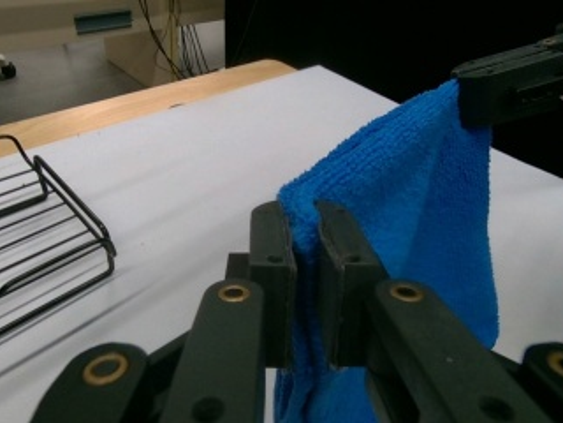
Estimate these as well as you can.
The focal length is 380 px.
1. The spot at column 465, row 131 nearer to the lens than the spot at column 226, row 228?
yes
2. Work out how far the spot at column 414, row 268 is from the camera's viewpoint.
Roughly 162 mm.
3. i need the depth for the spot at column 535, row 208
406 mm.
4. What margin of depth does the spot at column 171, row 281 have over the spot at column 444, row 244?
by 103 mm
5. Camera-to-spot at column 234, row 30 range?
The camera is 1462 mm from the spot at column 234, row 30.
